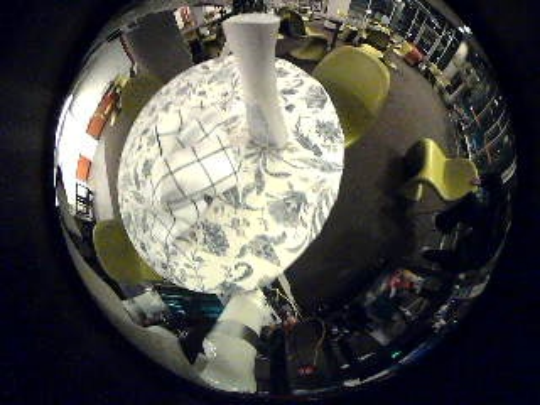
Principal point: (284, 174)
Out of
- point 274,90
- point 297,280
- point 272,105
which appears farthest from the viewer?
point 297,280

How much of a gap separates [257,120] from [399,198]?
1674 millimetres

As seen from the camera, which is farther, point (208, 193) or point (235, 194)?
point (235, 194)

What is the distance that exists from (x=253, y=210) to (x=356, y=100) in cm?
71.1

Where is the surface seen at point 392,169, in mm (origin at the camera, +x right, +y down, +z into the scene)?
(1248, 3, 1229)

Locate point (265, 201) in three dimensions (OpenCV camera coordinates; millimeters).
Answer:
(-46, 72, 278)

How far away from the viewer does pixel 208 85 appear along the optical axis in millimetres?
405

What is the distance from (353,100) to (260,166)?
0.63 meters

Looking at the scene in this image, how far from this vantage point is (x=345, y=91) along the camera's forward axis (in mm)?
599

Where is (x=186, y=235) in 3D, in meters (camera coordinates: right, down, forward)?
(-0.250, 0.165, 0.242)

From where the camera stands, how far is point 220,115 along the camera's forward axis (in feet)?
0.86

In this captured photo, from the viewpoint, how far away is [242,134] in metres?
0.33

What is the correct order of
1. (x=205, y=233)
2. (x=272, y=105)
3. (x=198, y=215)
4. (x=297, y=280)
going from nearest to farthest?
(x=272, y=105) < (x=198, y=215) < (x=205, y=233) < (x=297, y=280)

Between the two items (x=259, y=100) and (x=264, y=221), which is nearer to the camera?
(x=259, y=100)

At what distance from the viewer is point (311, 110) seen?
35.7 cm

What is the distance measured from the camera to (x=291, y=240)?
25.4 cm

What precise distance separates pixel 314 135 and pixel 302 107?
0.347 feet

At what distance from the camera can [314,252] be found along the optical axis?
0.99 m

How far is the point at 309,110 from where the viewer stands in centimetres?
35.7

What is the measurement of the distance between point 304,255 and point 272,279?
0.93 metres

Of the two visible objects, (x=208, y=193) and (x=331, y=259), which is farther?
(x=331, y=259)

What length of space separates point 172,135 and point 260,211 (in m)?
0.25

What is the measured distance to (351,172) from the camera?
3.972 feet
